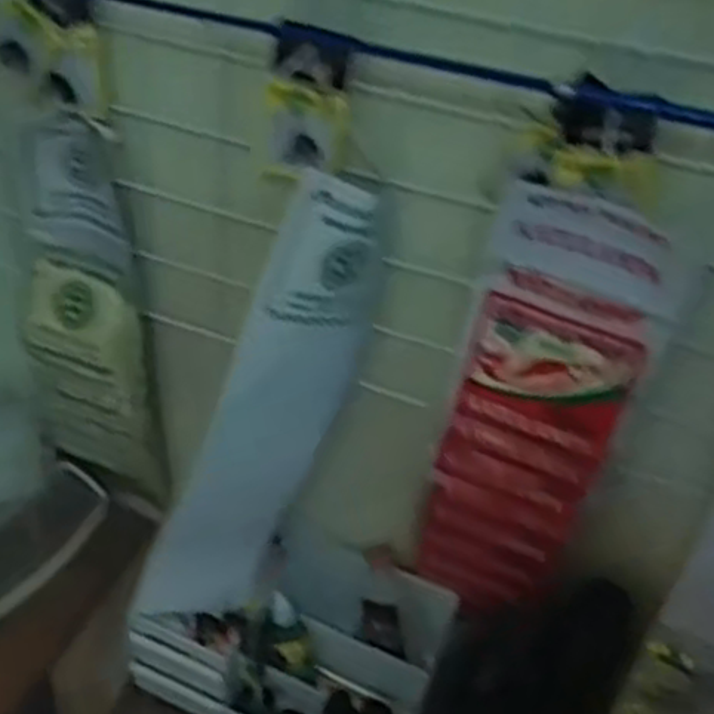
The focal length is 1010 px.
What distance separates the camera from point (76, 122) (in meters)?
0.663

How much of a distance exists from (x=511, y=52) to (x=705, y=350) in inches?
8.35

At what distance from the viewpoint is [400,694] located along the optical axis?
84.0 centimetres

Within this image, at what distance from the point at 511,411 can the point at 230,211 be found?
0.765 ft

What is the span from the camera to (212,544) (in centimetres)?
79.3

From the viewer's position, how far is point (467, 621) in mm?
840

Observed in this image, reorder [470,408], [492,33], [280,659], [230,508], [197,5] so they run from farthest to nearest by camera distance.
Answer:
[280,659] → [230,508] → [470,408] → [197,5] → [492,33]

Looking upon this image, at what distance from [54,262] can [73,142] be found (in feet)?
0.348

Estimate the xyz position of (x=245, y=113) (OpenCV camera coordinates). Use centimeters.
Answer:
(-7.0, -15.3, 62.6)

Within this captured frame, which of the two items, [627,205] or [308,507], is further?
[308,507]

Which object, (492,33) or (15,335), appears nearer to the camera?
(492,33)

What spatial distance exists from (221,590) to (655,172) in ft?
1.544

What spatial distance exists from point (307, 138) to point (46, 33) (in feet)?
0.610

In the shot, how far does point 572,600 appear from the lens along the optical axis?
2.630 ft

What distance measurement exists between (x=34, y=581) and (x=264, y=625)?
188 millimetres

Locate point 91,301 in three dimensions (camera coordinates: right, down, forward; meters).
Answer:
(-0.200, -0.042, 0.750)

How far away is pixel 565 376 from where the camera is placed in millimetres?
640

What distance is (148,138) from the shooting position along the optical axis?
0.676m

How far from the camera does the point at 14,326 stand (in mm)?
806

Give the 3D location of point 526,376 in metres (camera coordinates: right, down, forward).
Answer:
(0.106, 0.012, 0.652)

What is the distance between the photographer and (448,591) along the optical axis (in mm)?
841

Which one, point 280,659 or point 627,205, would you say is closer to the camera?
point 627,205

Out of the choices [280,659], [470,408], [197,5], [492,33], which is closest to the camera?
[492,33]
